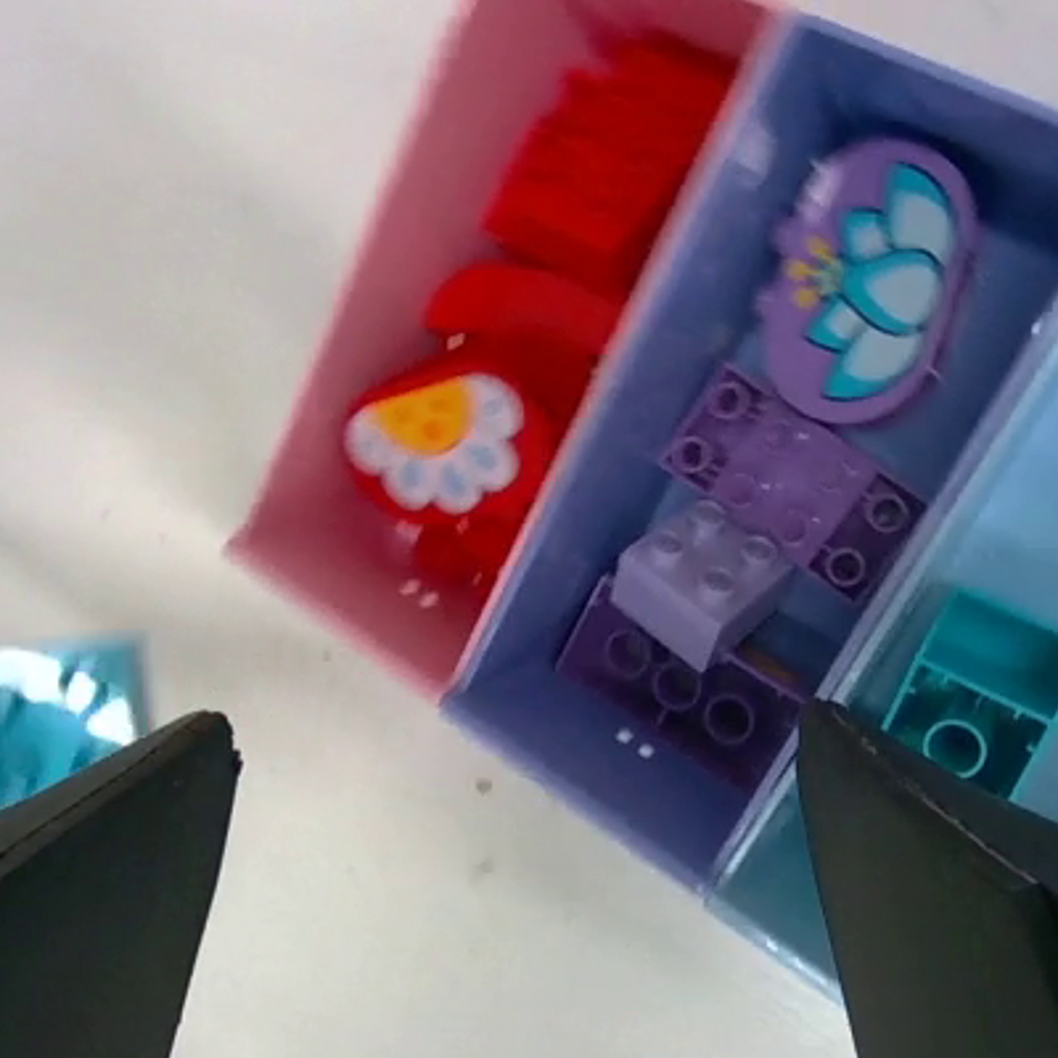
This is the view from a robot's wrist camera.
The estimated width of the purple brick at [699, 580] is 3.5 cm.
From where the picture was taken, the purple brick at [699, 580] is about 25.2 cm away.
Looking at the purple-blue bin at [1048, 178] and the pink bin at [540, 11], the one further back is the pink bin.
